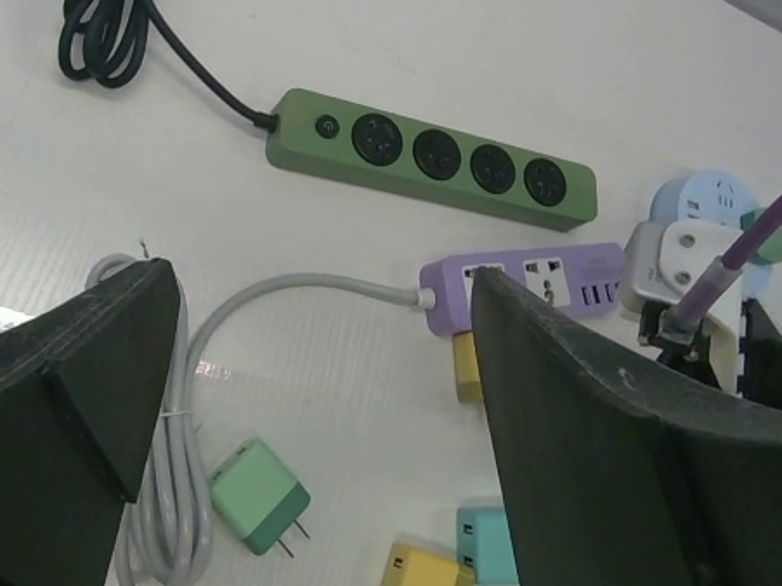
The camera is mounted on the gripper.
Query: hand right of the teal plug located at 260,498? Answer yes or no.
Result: Yes.
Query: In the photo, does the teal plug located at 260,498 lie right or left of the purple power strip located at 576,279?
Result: Left.
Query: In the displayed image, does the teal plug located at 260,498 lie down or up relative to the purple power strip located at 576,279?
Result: Down.
